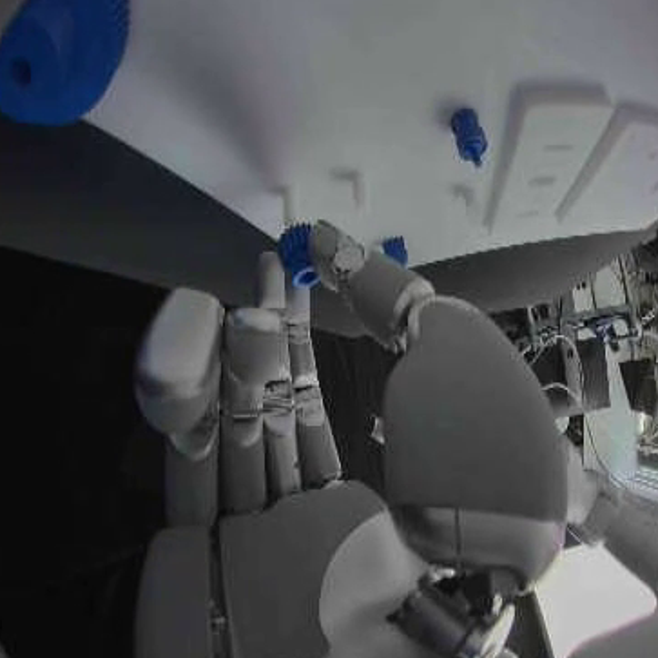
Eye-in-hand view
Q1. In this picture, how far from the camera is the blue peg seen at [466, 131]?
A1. 8.3 centimeters

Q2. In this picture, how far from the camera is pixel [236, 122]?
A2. 8.8 centimeters

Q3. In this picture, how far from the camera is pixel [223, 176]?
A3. 11.6 centimeters

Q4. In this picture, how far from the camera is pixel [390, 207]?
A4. 15.6 centimeters

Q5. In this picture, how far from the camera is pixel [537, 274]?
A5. 28.9 centimeters

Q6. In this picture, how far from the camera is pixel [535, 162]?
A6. 9.4 centimeters

